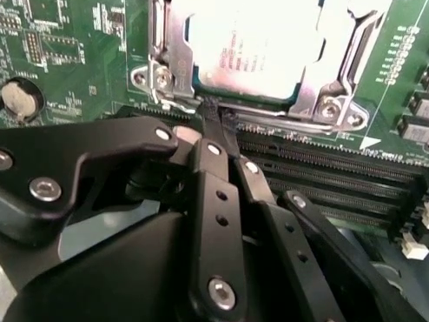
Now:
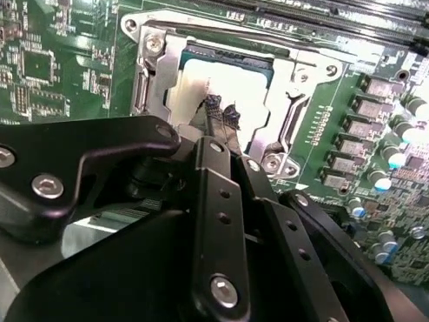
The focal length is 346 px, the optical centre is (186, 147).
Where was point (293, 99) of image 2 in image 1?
[358, 20]
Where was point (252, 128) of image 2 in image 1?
[301, 63]
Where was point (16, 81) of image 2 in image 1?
[26, 26]
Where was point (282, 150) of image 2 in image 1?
[343, 93]
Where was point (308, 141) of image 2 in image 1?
[381, 79]
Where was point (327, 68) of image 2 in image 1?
out of view
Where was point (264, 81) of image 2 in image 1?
out of view
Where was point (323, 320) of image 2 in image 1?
on the gripper
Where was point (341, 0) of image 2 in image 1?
out of view
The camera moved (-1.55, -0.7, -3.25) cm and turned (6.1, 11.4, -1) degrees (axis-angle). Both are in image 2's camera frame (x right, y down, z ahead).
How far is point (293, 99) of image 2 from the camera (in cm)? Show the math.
Same point in image 1: (358, 20)
Lens distortion: small
Without the rotation = (358, 20) rotated by (-6.1, -11.4, 1) degrees = (277, 70)
Disparity in y = 70 − 99 = -29 px
Pixels from centre = 70 − 147 = -77 px
Depth = (focal length × move down − pixels from centre × move ahead) / disparity = (346 × (-0.7) − (-77) × (-3.25)) / (-29) = (-242.2 − 250.25) / (-29) = -492.45 / (-29) = 17.0 cm
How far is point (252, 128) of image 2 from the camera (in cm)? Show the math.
Same point in image 1: (301, 63)
Lens distortion: small
Without the rotation = (301, 63) rotated by (-6.1, -11.4, 1) degrees = (228, 105)
Disparity in x = 228 − 252 = -24 px
Pixels from centre = 228 − 186 = 42 px
Depth = (focal length × move right − pixels from centre × move ahead) / disparity = (346 × (-1.55) − 42 × (-3.25)) / (-24) = (-536.3 − (-136.5)) / (-24) = -399.8 / (-24) = 16.7 cm
